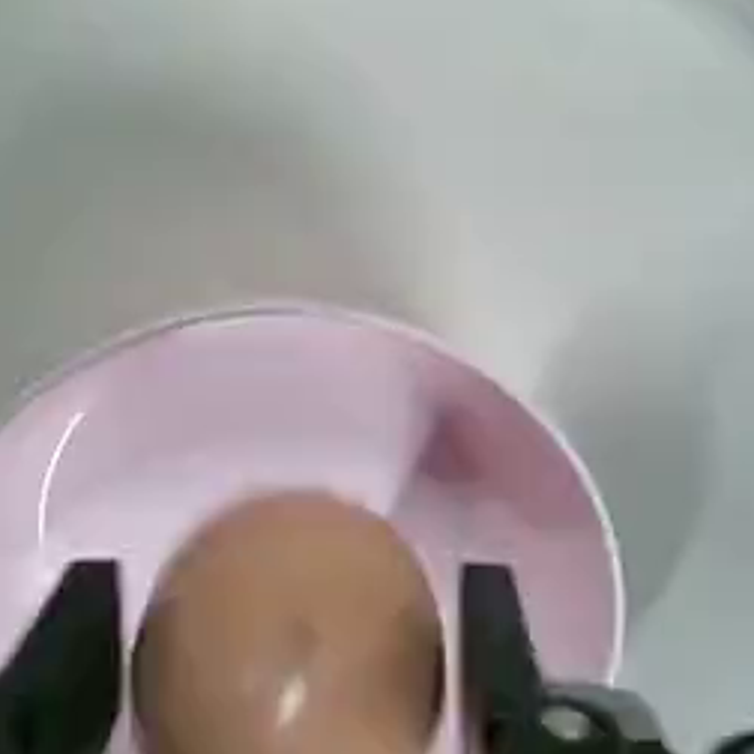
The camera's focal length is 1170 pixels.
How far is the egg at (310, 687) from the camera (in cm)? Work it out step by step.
Real size ≈ 3.8 cm
Endpoints: (141, 624), (432, 733)
Apparent size = √((432 − 141)² + (733 − 624)²) = 311 px
Distance from the camera = focal length × real size ÷ apparent size = 1170 × 3.8 ÷ 311 = 14.3 cm
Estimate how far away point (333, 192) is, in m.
0.22
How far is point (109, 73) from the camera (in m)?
0.21
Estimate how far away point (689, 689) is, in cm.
25.4
